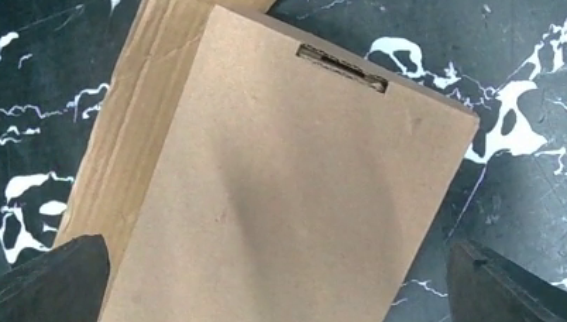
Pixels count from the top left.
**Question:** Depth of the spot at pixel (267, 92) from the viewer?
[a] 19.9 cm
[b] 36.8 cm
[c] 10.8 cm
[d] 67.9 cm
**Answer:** [a]

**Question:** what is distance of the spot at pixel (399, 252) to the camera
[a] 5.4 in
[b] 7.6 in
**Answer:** [b]

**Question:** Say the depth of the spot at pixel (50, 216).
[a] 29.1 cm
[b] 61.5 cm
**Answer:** [a]

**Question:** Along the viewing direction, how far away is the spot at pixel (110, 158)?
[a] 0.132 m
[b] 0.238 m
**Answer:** [b]

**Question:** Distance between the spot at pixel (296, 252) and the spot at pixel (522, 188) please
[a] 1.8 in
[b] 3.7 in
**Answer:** [b]

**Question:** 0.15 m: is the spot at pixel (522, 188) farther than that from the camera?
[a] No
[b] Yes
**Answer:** [b]

